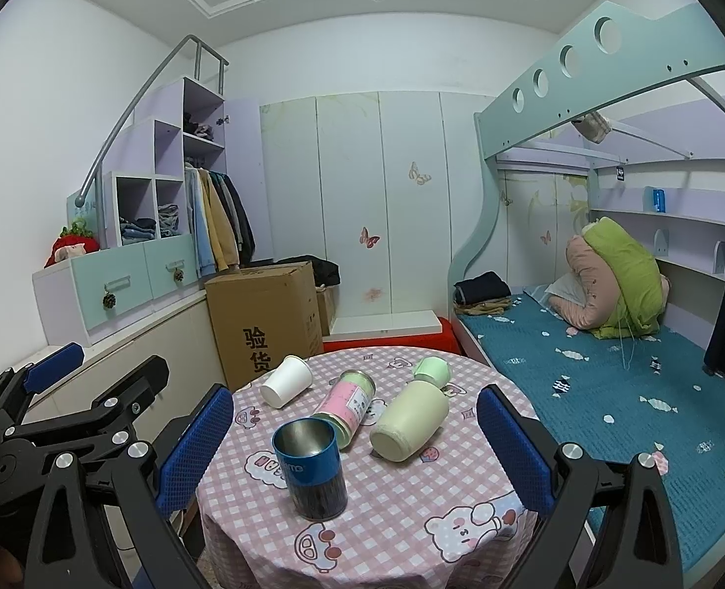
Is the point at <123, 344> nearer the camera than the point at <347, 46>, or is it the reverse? the point at <123, 344>
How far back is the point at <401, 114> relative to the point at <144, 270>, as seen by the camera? 0.69 m
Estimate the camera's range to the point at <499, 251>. 1.82 m
